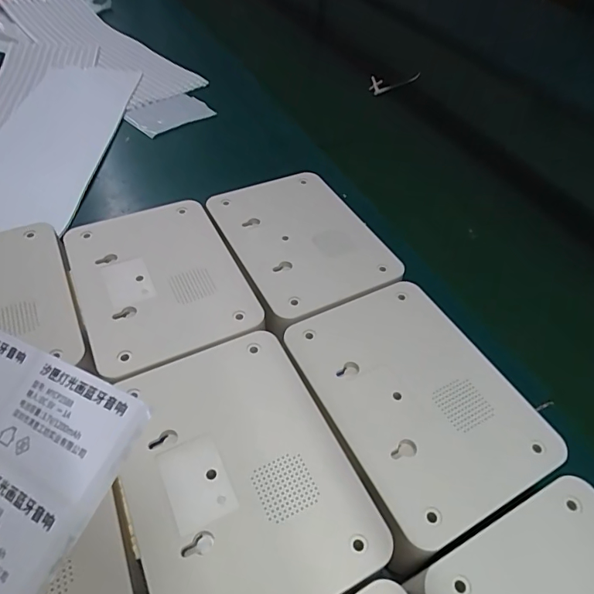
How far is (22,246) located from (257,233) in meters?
0.167

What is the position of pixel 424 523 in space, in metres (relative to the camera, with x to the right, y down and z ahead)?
(0.059, 0.105, 0.204)

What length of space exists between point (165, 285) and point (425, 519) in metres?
0.203

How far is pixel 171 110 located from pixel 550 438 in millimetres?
523

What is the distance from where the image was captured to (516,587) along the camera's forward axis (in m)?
0.190

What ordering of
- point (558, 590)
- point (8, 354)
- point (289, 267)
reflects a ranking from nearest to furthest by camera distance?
point (8, 354) → point (558, 590) → point (289, 267)

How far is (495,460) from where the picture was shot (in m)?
0.224

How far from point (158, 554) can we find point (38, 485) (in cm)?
9.9

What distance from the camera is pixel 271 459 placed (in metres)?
0.219

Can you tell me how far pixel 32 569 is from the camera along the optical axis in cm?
10.4

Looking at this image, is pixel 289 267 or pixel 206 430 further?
pixel 289 267

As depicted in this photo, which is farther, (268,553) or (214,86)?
(214,86)

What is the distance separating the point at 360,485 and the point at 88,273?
0.712ft

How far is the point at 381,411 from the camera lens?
0.785 feet

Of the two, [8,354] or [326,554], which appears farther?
[326,554]

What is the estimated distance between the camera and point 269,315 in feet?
0.914

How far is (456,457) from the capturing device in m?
0.224

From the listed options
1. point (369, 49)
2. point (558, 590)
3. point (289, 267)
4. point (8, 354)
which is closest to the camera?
point (8, 354)

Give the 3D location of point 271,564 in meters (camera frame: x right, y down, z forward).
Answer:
(-0.011, 0.117, 0.192)

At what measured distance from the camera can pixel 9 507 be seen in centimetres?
11.3

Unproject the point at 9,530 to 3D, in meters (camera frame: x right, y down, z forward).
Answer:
(-0.072, 0.058, 0.110)

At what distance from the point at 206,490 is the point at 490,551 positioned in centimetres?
13.3

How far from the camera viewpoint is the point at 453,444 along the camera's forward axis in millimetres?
228
